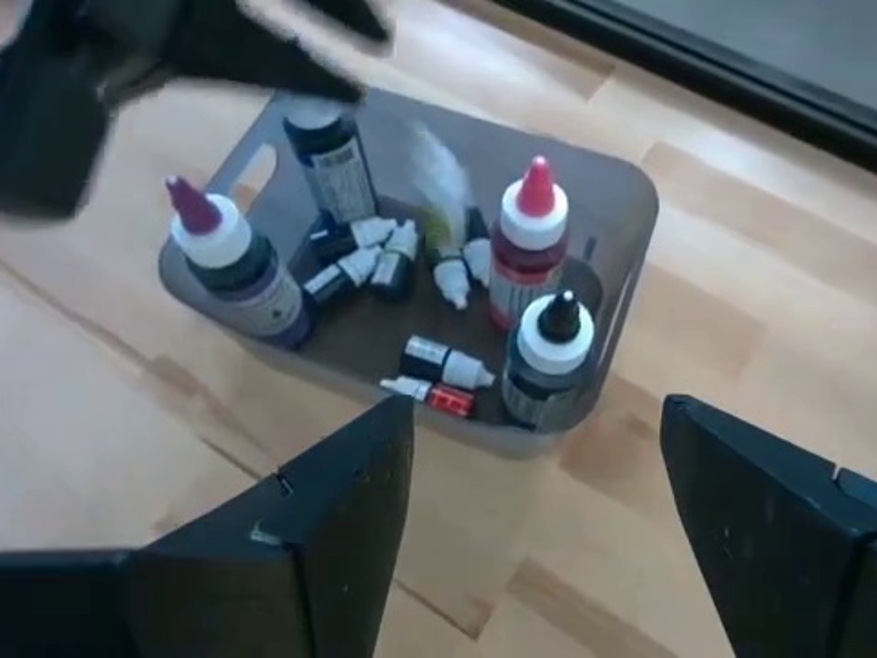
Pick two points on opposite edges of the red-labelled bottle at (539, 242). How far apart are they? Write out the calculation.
Actual size: about 3.2 cm
Endpoints: (492, 241), (566, 244)
Size in the image = sqrt((566 - 492)^2 + (244 - 241)^2) = 74 px
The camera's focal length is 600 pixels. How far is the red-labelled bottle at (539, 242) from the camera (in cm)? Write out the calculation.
Distance from the camera = focal length * actual size / size in the image = 600 * 3.2 / 74 = 25.9 cm
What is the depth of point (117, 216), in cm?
36.3
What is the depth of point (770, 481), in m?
0.074
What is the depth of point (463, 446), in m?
0.304
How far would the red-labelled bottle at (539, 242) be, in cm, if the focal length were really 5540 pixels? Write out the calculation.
Distance from the camera = focal length * actual size / size in the image = 5540 * 3.2 / 74 = 239.6 cm
